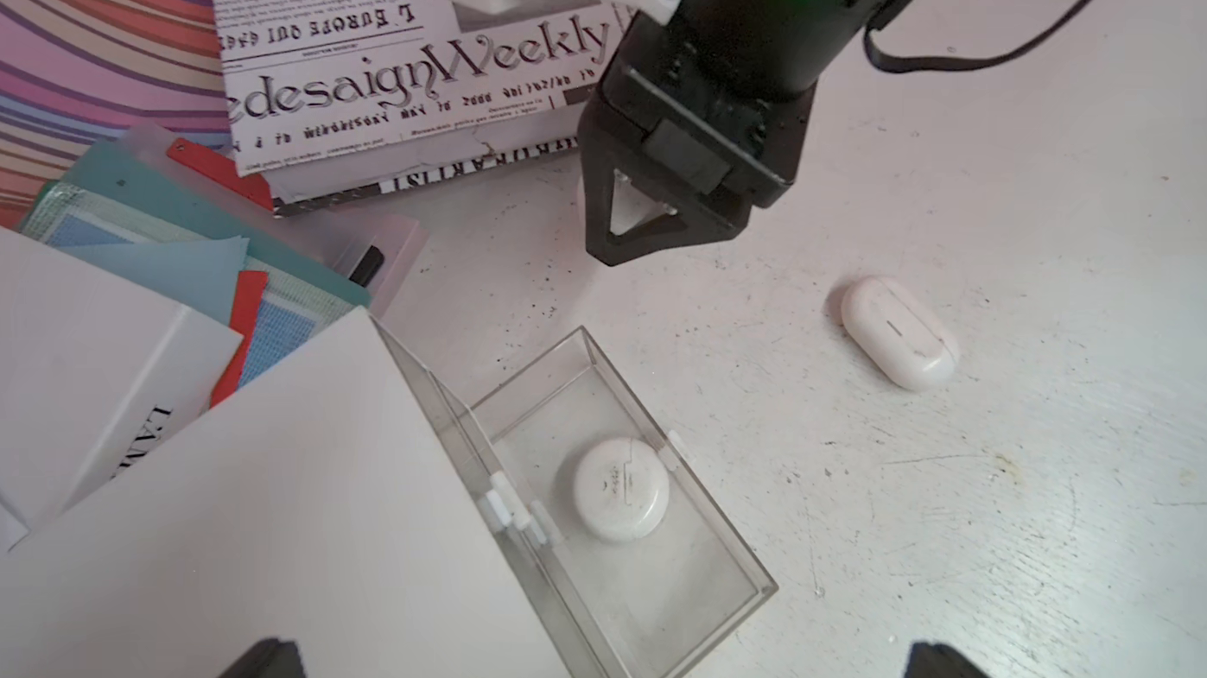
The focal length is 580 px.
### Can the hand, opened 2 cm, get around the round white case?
nope

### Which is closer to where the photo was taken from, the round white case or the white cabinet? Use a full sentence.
In this photo, of the round white case and the white cabinet, the one closer to the camera is the white cabinet.

